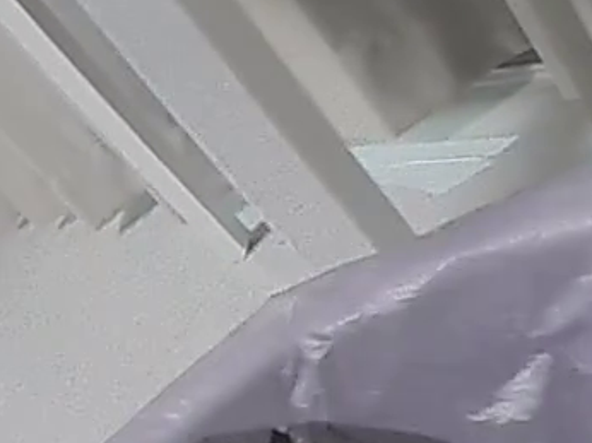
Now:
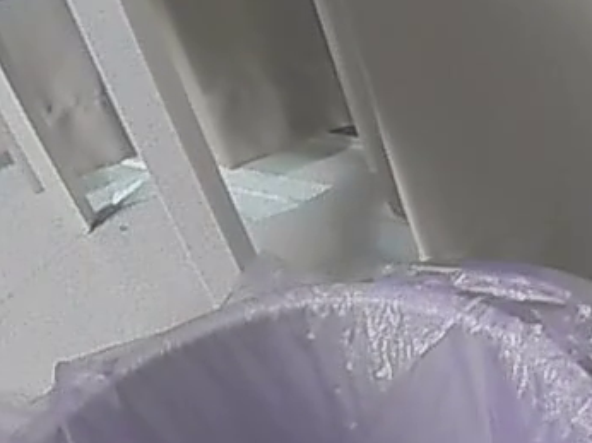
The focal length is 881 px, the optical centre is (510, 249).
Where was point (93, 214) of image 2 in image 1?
[246, 236]
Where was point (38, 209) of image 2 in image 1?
[192, 245]
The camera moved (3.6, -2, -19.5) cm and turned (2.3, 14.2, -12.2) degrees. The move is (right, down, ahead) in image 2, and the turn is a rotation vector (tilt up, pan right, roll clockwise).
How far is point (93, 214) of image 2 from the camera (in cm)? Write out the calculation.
Same point in image 1: (246, 236)
Lens distortion: too large to triangulate
Depth ≈ 87.4 cm
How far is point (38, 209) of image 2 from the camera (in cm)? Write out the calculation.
Same point in image 1: (192, 245)
Lens distortion: too large to triangulate
Depth ≈ 92.4 cm
